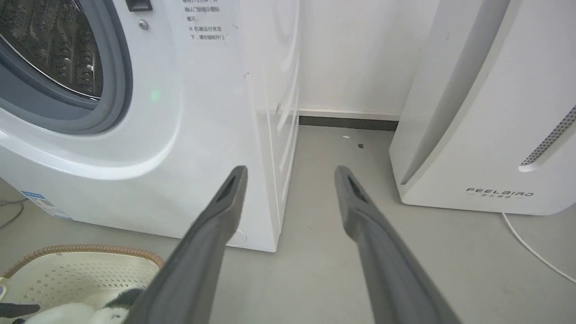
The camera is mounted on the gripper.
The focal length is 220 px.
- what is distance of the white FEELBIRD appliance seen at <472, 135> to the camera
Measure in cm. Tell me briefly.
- 38.8 centimeters.
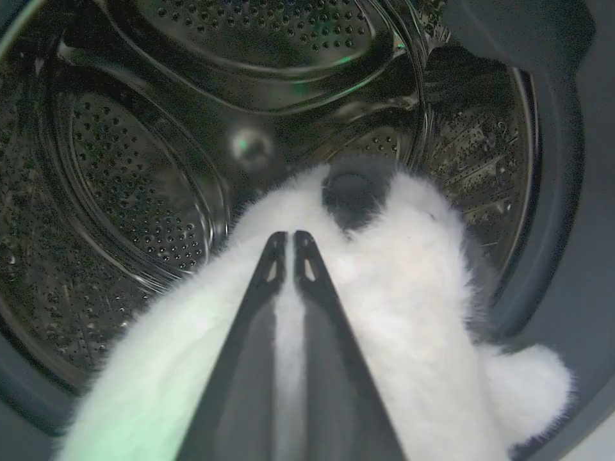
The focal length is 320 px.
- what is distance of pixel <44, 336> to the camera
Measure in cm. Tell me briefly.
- 17.9 centimeters.
